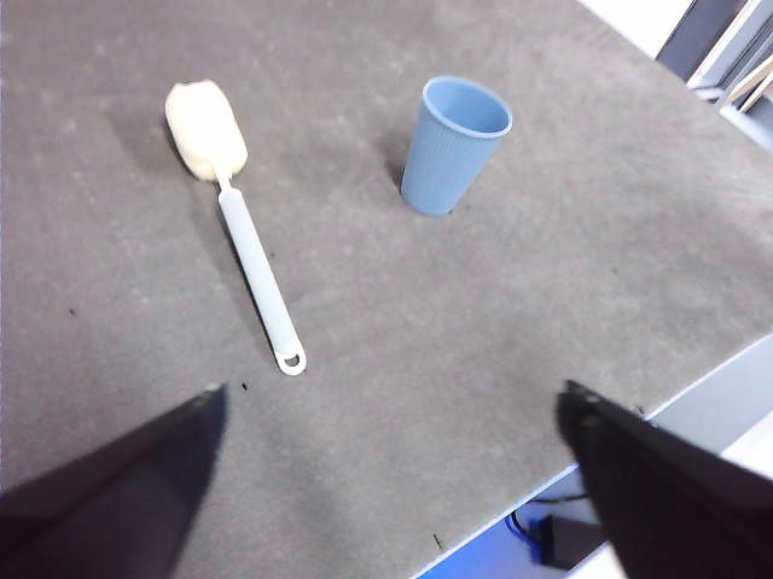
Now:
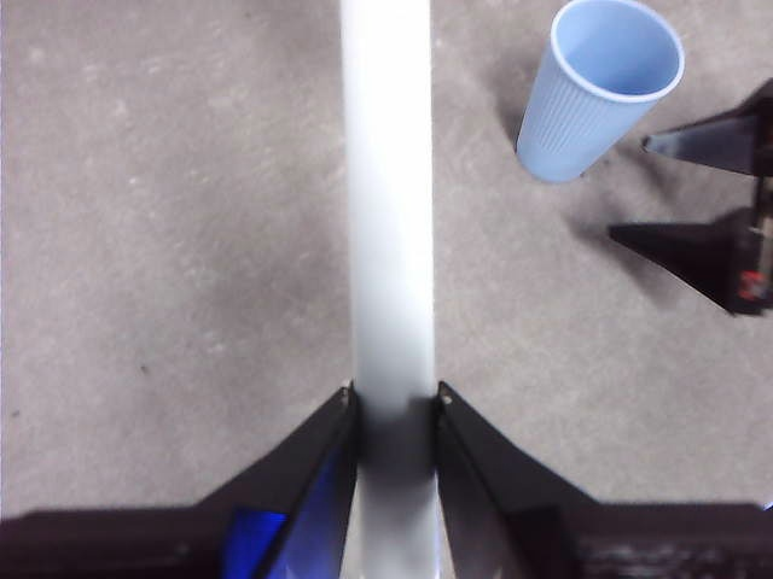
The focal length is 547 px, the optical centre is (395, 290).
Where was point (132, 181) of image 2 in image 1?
[76, 175]
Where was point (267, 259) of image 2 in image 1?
[194, 241]
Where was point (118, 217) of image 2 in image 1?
[61, 199]
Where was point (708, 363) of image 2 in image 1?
[549, 340]
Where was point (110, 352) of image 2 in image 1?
[41, 296]
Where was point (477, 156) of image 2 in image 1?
[371, 192]
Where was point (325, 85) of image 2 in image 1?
[250, 132]
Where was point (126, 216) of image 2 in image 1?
[68, 199]
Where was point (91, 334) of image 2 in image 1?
[24, 281]
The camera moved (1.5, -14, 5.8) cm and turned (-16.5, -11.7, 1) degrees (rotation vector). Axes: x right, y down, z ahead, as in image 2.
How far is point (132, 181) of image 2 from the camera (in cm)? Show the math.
Match in image 1: (76, 175)
Lens distortion: small
Corrected for the turn = (76, 175) rotated by (16.5, 11.7, -1) degrees = (185, 20)
Shift in y = 20 − 181 = -161 px
Pixels from centre = 20 − 290 = -270 px
Depth = (focal length × move down − pixels from centre × move ahead) / shift = (547 × (-14) − (-270) × 5.8) / (-161) = (-7658 − (-1566)) / (-161) = -6092 / (-161) = 37.8 cm
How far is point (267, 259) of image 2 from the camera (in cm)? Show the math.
Match in image 1: (194, 241)
Lens distortion: small
Corrected for the turn = (194, 241) rotated by (16.5, 11.7, -1) degrees = (303, 83)
Shift in y = 83 − 259 = -176 px
Pixels from centre = 83 − 290 = -207 px
Depth = (focal length × move down − pixels from centre × move ahead) / shift = (547 × (-14) − (-207) × 5.8) / (-176) = (-7658 − (-1200.6)) / (-176) = -6457.4 / (-176) = 36.7 cm
